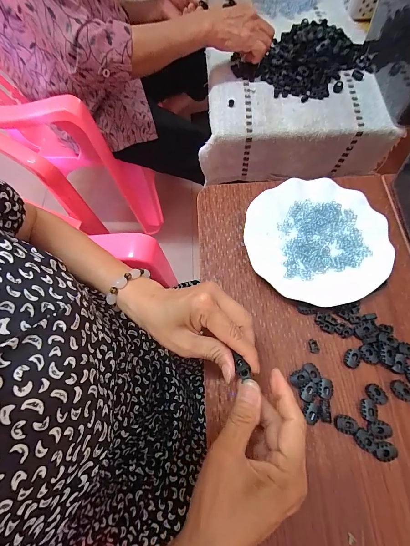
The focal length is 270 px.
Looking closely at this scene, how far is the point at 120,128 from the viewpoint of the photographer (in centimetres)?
61.4

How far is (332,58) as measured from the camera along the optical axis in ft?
1.649

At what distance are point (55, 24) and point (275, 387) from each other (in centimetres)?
59.4

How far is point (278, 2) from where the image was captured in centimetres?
61.5

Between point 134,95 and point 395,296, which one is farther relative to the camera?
point 134,95

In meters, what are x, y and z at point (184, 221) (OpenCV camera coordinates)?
(-0.080, -0.203, 1.060)

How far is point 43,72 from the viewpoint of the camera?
54.3cm

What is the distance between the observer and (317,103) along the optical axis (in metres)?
0.504

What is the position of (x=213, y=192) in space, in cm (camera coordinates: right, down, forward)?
(1.3, -12.4, 41.3)

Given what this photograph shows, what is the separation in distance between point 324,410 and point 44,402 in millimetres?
268

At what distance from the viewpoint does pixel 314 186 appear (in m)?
0.381

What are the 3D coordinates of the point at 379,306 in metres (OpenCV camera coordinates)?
(0.221, 0.043, 0.340)

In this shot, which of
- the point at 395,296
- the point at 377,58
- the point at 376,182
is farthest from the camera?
the point at 377,58

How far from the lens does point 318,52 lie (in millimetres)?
495

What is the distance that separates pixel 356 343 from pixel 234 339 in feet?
0.601

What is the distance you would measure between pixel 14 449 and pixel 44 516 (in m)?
0.077

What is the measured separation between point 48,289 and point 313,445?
1.011 ft

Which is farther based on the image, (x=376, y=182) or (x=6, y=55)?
(x=6, y=55)

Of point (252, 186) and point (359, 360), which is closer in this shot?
point (359, 360)

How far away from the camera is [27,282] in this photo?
0.207 metres

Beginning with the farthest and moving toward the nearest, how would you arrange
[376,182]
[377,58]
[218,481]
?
[377,58] > [376,182] > [218,481]

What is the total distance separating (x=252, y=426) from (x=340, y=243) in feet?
0.880

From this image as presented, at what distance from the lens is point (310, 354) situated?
325 millimetres
